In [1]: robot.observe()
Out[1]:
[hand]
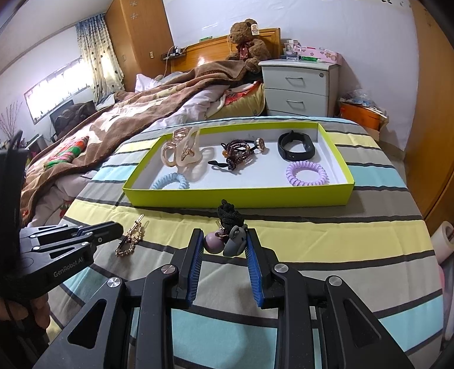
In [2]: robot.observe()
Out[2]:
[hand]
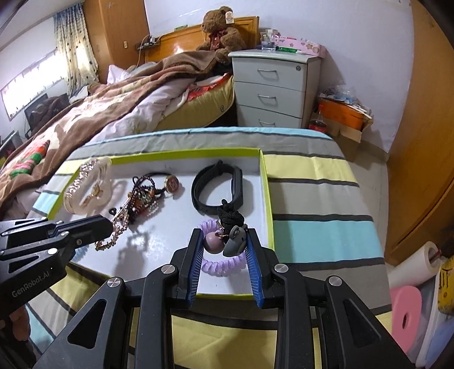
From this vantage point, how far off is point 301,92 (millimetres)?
Close to 697 millimetres.
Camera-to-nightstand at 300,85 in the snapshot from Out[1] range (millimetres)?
797 millimetres from the camera.
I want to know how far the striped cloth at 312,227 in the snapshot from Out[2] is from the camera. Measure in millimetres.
The striped cloth at 312,227 in the snapshot from Out[2] sits about 159 millimetres away.
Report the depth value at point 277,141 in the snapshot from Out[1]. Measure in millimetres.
Roughly 286 millimetres from the viewpoint.
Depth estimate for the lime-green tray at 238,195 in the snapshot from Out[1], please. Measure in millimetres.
Depth: 181 millimetres.
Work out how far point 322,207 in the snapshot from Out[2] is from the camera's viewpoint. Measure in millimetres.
172 millimetres.
